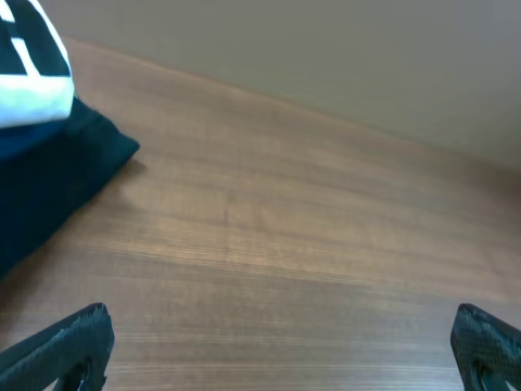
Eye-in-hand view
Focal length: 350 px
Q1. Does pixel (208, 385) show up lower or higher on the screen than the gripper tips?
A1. lower

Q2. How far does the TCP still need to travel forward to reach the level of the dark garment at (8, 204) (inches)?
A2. around 5.0 in

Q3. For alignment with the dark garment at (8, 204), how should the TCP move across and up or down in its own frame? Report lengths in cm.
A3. 17.7 cm to the left, 3.1 cm down

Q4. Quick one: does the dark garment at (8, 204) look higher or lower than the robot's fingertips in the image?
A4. higher

